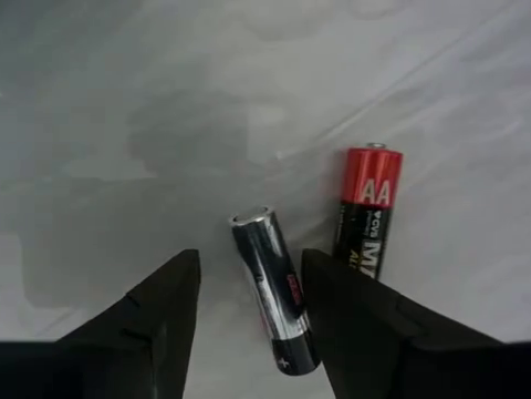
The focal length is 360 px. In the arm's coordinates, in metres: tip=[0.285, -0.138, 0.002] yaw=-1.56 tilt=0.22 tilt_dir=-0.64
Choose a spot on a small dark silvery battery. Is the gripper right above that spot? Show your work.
Small dark silvery battery: at (277, 290)
Where the gripper would land: (246, 265)
Gap right in the picture: about 0.007 m
Gap up in the picture: about -0.005 m
Picture right, in the arm's axes = (cos(yaw), sin(yaw)) = (cos(-1.56), sin(-1.56)) = (0.011, -1.000)
Picture up, in the arm's axes = (-sin(yaw), cos(yaw)) = (1.000, 0.011)
Move = gap right * picture right + gap up * picture up = 0.007 * (0.011, -1.000) + (-0.005) * (1.000, 0.011) = (-0.005, -0.007) m
Goal = tip + move = (0.285, -0.138) + (-0.005, -0.007) = (0.280, -0.145) m
Distance to move = sqrt((-0.005)^2 + (-0.007)^2) = 0.009 m
Lined up (within 0.02 m)? 0.009 < 0.02, so yes
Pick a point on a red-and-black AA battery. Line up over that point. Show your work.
Red-and-black AA battery: at (365, 211)
Where the gripper would land: (246, 265)
Gap right in the picture: about 0.031 m
Gap up in the picture: about 0.018 m
Picture right, in the arm's axes = (cos(yaw), sin(yaw)) = (cos(-1.56), sin(-1.56)) = (0.011, -1.000)
Picture up, in the arm's axes = (-sin(yaw), cos(yaw)) = (1.000, 0.011)
Move = gap right * picture right + gap up * picture up = 0.031 * (0.011, -1.000) + 0.018 * (1.000, 0.011) = (0.018, -0.031) m
Goal = tip + move = (0.285, -0.138) + (0.018, -0.031) = (0.303, -0.169) m
Distance to move = sqrt(0.018^2 + (-0.031)^2) = 0.036 m
Lined up to begin with (within 0.02 m)? 0.036 >= 0.02, so no
